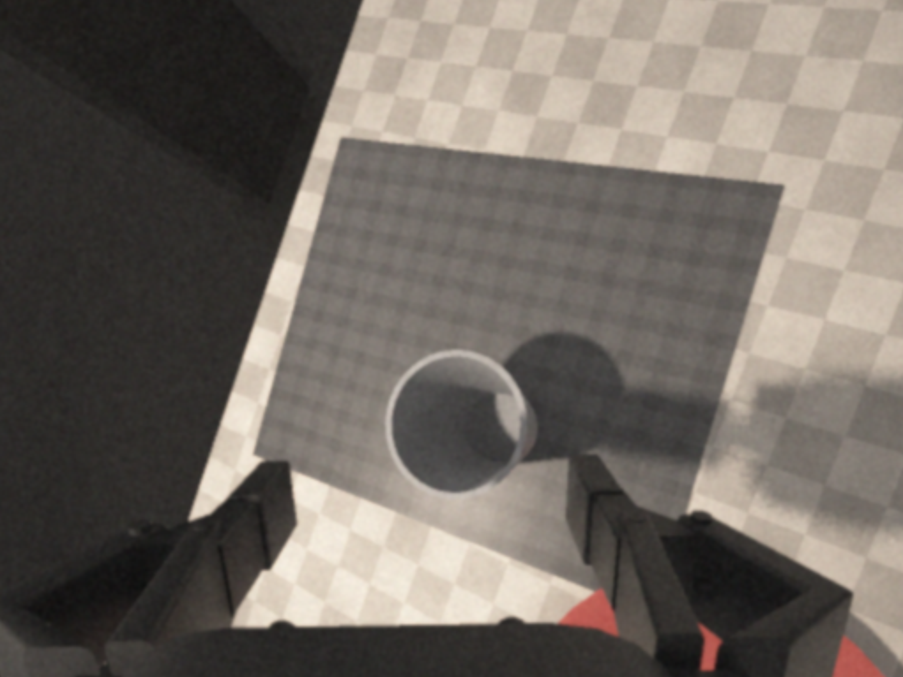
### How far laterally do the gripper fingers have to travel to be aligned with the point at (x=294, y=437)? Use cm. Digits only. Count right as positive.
-11.4

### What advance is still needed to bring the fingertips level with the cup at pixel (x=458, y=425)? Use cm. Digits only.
15.4

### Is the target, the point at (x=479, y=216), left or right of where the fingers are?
right

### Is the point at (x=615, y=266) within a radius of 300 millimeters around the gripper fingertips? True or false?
True

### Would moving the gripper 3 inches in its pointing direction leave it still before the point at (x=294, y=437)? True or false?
True

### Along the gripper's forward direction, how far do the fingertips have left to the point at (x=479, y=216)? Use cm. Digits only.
21.4

